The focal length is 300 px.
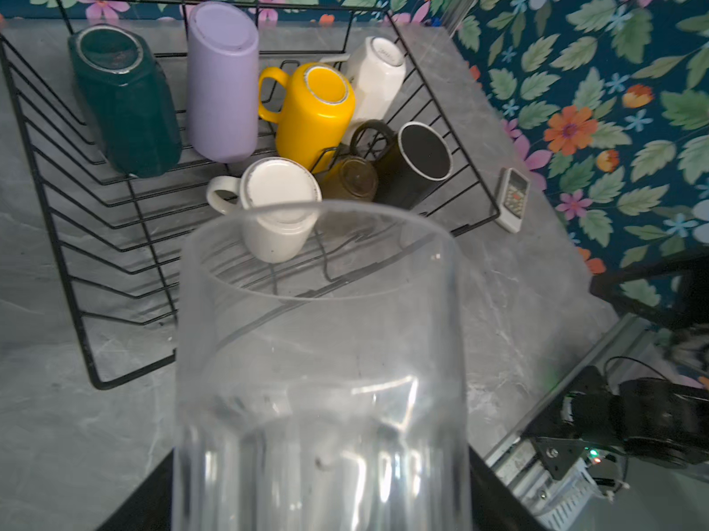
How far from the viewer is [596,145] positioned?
0.637 m

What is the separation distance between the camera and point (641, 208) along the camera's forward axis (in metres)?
0.619

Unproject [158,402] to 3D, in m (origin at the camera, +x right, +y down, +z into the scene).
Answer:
(-0.197, 0.129, 0.277)

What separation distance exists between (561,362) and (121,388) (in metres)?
0.631

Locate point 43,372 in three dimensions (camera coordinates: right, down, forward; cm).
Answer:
(-28.9, 9.3, 24.6)

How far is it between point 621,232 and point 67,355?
0.907m

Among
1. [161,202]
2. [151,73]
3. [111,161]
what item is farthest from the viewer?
[161,202]

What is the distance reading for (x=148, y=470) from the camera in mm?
258

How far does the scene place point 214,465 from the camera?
6.4 centimetres

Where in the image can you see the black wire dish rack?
[54, 193]

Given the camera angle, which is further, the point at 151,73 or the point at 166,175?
the point at 166,175

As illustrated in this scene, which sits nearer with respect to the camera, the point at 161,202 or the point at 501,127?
the point at 161,202

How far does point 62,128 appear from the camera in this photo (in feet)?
1.032

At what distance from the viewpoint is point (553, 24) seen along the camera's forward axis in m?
0.626

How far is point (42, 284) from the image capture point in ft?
0.866

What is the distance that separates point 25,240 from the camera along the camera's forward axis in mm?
269

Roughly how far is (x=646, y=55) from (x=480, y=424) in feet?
2.057

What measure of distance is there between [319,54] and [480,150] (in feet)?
1.175

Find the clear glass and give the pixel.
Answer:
(321, 367)
